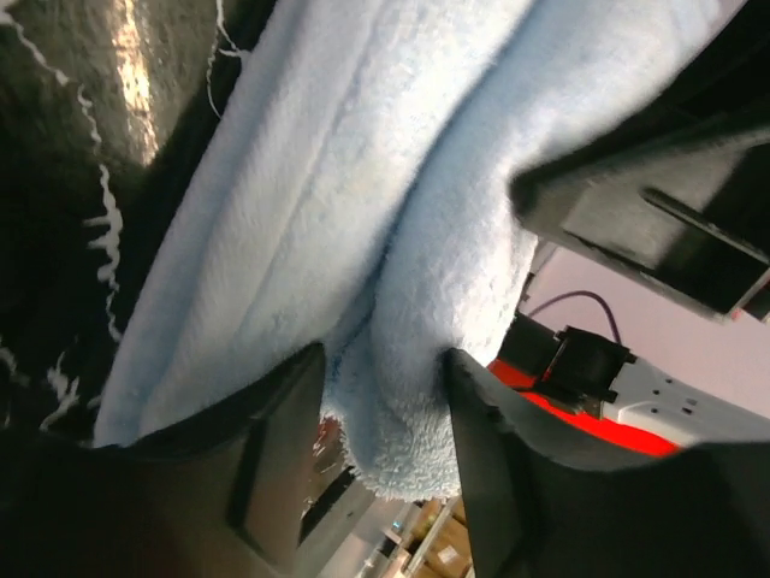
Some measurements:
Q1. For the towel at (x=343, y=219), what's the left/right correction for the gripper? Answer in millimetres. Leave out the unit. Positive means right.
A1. -8

